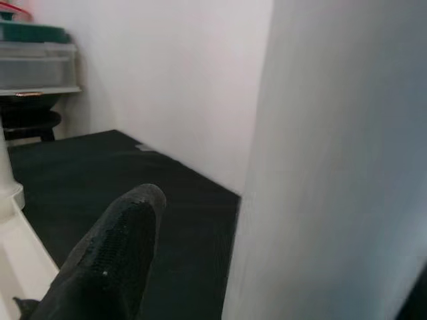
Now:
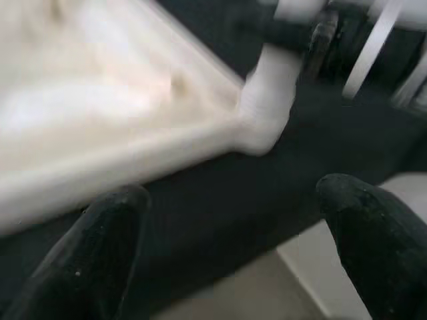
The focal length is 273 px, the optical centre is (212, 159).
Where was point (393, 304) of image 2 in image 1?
on the gripper
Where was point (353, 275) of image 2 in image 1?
on the gripper
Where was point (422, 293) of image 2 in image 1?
on the gripper
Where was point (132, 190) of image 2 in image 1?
on the gripper
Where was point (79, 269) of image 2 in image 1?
on the gripper
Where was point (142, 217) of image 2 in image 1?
on the gripper
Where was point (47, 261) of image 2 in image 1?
on the gripper
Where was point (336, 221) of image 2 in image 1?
on the gripper
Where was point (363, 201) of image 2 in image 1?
on the gripper
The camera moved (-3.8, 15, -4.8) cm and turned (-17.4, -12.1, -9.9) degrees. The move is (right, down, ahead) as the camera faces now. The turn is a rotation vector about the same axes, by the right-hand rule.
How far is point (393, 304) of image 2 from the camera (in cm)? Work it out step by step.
Match in image 1: it moves with the camera, so can't triangulate
Estimated depth ≈ 6.4 cm
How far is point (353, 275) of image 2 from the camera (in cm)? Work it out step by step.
Match in image 1: it moves with the camera, so can't triangulate
Estimated depth ≈ 7.8 cm
